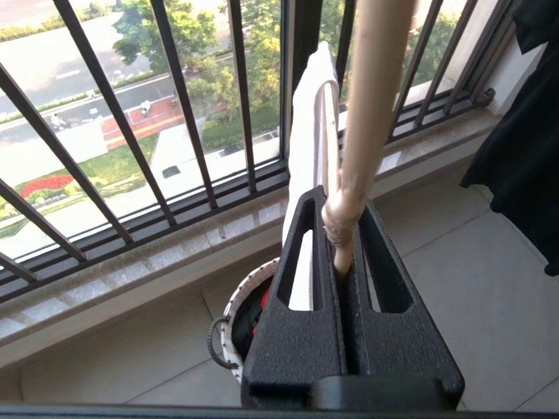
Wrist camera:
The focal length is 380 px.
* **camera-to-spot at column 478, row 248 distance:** 1.49 m
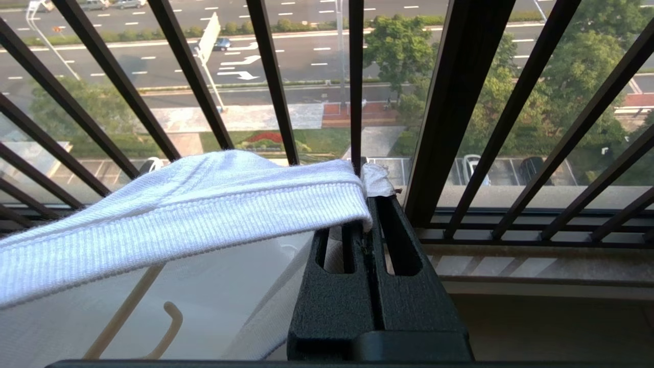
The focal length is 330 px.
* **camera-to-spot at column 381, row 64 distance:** 0.55 m
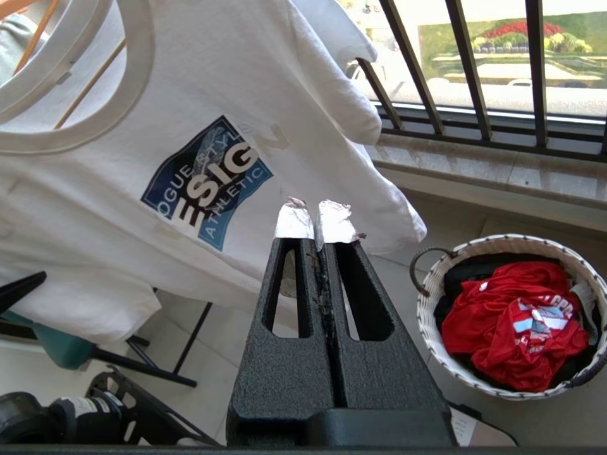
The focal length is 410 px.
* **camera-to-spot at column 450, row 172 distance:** 1.18 m
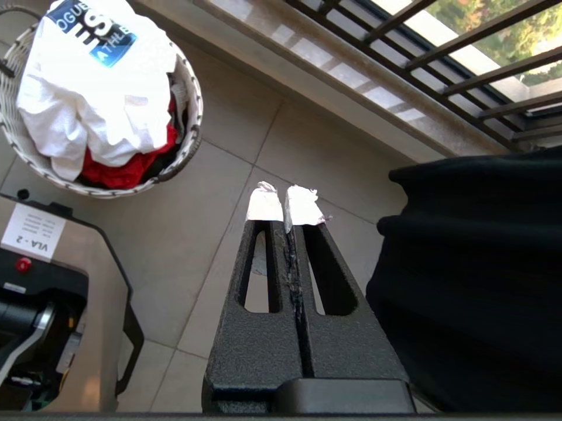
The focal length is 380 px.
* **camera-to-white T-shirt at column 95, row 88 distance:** 0.61 m
